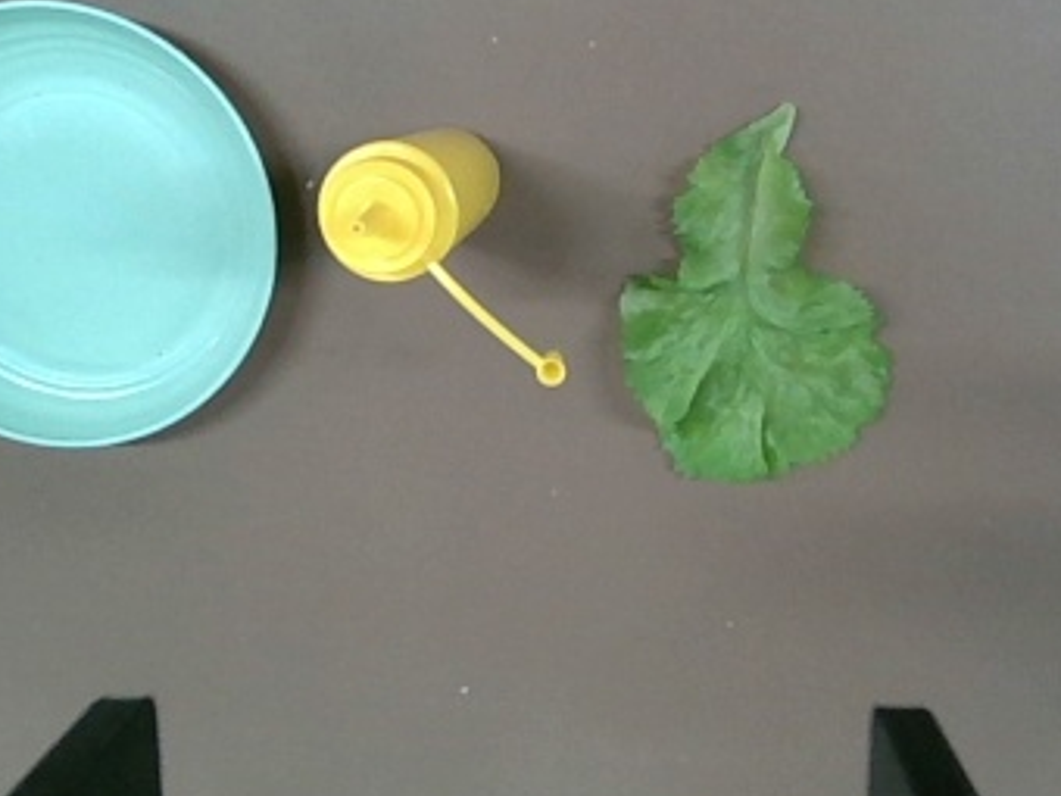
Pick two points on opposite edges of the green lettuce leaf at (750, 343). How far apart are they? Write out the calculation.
Actual span ≈ 14.1 cm
Edges: (687, 186), (801, 467)
Apparent span = √((801 − 687)² + (467 − 186)²) = 303 px
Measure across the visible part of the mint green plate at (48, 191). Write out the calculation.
Actual span ≈ 19.8 cm
Edges: (54, 1), (54, 444)
Apparent span = 444 − 1 = 443 px
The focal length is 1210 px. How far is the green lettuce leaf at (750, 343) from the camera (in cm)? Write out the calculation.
Distance from the camera = focal length × actual span ÷ apparent span = 1210 × 14.1 ÷ 303 = 56.3 cm
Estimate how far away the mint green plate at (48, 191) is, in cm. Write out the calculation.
Distance from the camera = focal length × actual span ÷ apparent span = 1210 × 19.8 ÷ 443 = 54.1 cm
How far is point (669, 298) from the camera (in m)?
0.545
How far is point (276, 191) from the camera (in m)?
0.549
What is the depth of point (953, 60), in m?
0.528
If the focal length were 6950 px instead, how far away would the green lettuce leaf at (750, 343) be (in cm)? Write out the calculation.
Distance from the camera = focal length × actual span ÷ apparent span = 6950 × 14.1 ÷ 303 = 323.4 cm
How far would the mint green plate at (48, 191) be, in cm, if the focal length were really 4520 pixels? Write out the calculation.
Distance from the camera = focal length × actual span ÷ apparent span = 4520 × 19.8 ÷ 443 = 202.0 cm
